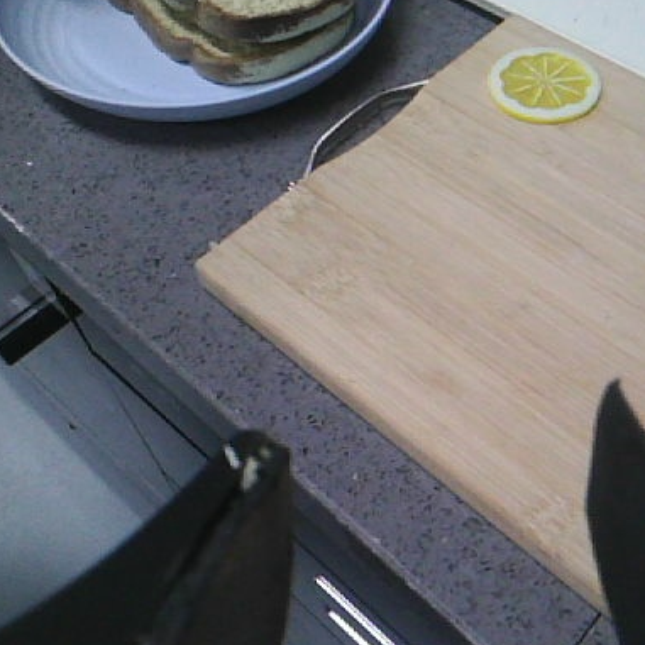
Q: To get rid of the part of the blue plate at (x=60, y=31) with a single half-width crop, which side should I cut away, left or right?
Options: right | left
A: left
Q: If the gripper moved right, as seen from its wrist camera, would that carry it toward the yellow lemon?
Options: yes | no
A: yes
